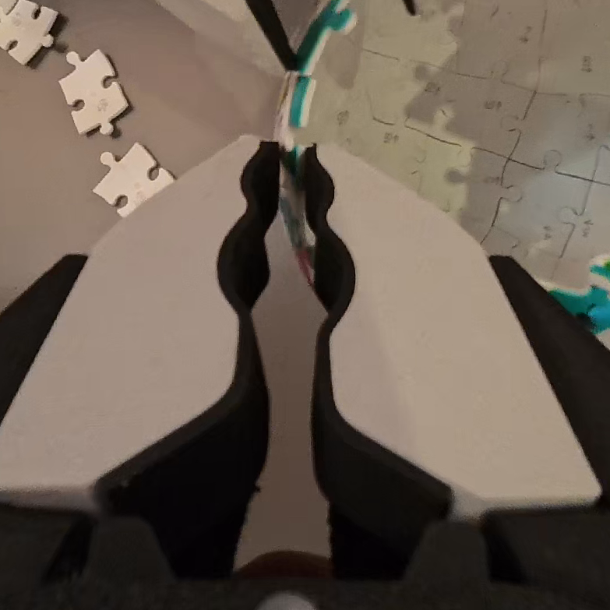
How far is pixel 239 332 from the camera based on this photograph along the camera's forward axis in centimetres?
8.3

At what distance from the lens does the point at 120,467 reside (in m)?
0.068

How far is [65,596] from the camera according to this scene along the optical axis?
0.183ft

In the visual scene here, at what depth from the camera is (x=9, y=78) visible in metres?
0.267

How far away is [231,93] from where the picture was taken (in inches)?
9.63
